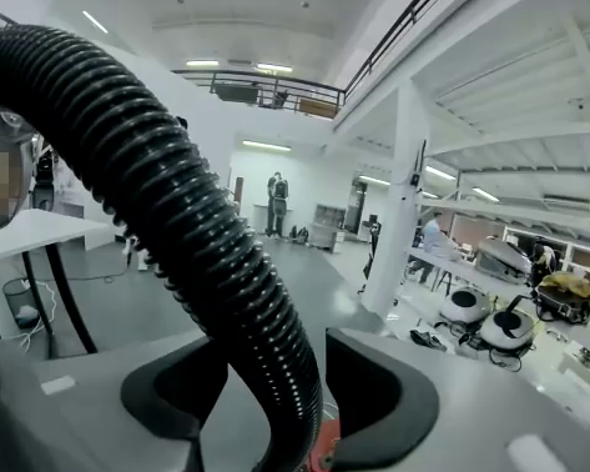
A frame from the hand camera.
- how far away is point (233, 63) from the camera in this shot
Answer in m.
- I'd say 4.702 m.
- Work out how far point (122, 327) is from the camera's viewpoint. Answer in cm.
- It's 88.6 cm away.
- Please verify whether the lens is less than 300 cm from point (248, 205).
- No.
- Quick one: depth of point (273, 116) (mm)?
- Roughly 3647 mm.
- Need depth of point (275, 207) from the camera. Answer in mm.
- Estimated at 4246 mm.
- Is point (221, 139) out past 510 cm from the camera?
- No.
